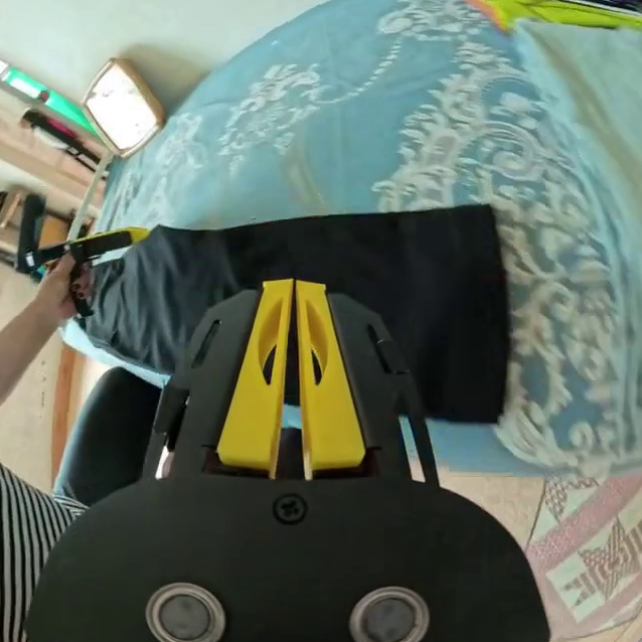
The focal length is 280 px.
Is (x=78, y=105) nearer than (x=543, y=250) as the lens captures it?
No

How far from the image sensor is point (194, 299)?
361 mm

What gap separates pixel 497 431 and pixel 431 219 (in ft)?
0.573

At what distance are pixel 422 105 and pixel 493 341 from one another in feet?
0.897

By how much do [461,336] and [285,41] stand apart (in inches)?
29.79

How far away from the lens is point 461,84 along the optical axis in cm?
23.5

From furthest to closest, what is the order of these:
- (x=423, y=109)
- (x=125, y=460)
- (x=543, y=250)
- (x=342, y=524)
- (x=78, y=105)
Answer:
(x=78, y=105), (x=125, y=460), (x=423, y=109), (x=543, y=250), (x=342, y=524)

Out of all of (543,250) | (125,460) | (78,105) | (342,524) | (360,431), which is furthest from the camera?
(78,105)

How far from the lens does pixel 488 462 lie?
0.174 m

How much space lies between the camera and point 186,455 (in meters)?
0.058

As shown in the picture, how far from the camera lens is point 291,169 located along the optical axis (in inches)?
13.37

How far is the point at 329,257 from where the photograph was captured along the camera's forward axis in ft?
0.889

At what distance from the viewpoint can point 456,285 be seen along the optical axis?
8.02 inches

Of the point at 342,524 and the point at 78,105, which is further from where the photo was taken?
the point at 78,105

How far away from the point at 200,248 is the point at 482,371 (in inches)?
15.28

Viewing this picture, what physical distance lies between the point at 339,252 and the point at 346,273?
25mm

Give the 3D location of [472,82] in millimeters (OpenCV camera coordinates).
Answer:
(186, -268, 228)

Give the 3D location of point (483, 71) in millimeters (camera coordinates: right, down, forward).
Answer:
(205, -284, 221)

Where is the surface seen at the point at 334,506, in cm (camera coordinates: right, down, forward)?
(0.3, 3.6, 4.9)

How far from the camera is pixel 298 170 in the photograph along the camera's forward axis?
332 mm

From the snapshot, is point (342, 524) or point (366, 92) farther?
point (366, 92)

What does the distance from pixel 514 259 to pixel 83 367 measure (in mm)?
3024

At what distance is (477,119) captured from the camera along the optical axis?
22.1 cm
